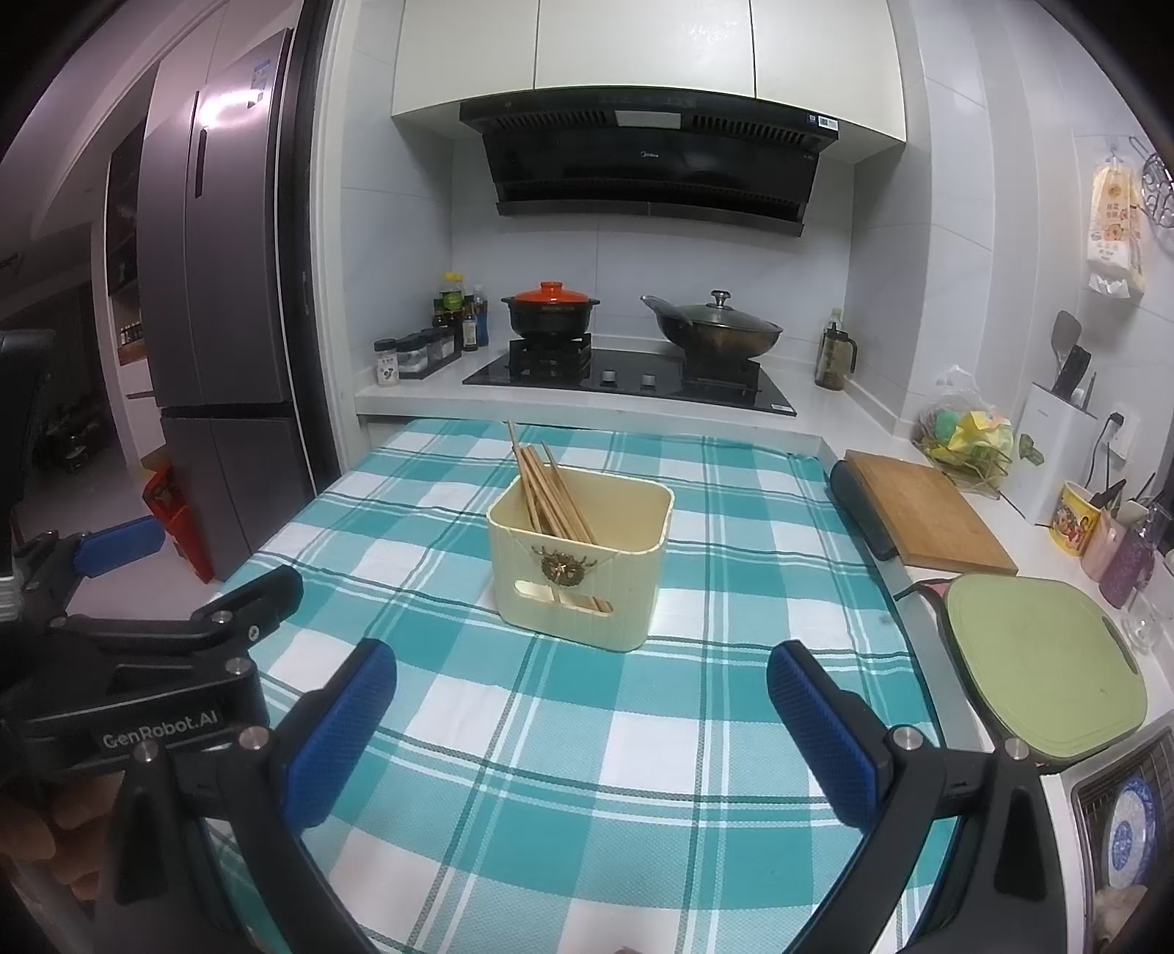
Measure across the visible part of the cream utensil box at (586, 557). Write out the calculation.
Physical span ~ 15.4 cm
Endpoints: (489, 541), (660, 570)
Span in the image = sqrt((660 - 489)**2 + (570 - 541)**2) = 173 px
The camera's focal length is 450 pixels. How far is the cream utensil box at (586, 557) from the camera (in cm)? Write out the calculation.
Depth = focal length * physical span / span in the image = 450 * 15.4 / 173 = 40.1 cm
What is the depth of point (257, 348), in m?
0.85
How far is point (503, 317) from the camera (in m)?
1.35
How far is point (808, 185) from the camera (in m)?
0.83
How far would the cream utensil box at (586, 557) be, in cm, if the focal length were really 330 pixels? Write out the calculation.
Depth = focal length * physical span / span in the image = 330 * 15.4 / 173 = 29.4 cm
